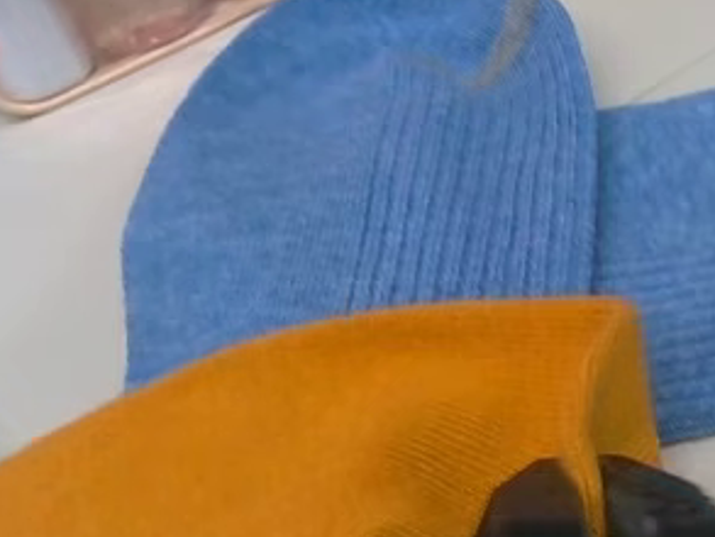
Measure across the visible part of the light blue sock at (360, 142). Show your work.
Real size: about 8.1 cm
Edge pixels: (141, 188), (592, 95)
Size in the image = sqrt((592 - 141)^2 + (188 - 95)^2) = 460 px
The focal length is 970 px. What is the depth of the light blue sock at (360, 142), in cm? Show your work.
Depth = focal length * real size / size in the image = 970 * 8.1 / 460 = 17.1 cm
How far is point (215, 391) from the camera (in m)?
0.129
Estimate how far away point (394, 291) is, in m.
0.141
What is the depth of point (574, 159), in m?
0.157
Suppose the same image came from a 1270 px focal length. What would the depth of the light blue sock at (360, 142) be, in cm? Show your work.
Depth = focal length * real size / size in the image = 1270 * 8.1 / 460 = 22.4 cm
